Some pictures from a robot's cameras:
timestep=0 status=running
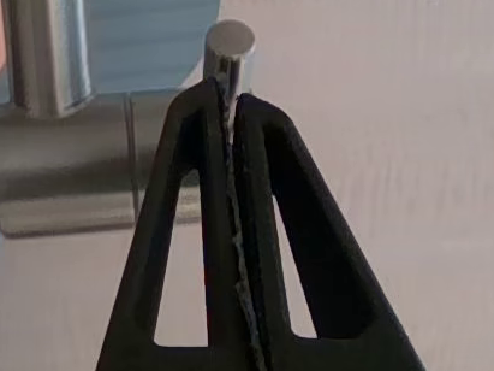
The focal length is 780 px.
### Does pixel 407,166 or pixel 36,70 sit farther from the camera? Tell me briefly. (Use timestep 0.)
Probably pixel 407,166.

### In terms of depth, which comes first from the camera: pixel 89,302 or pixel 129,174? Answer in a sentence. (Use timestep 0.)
It looks like pixel 129,174 is nearer.

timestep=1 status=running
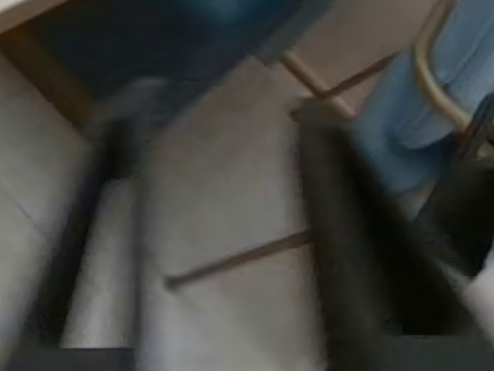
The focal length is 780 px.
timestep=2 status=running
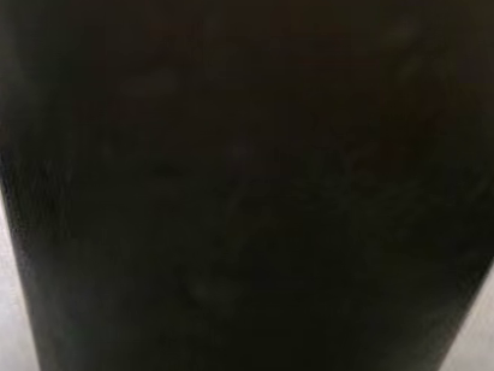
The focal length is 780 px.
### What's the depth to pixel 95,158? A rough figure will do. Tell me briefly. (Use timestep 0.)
About 15 cm from the camera.

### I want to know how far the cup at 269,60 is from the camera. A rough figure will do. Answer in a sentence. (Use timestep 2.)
I'd say 5 cm.

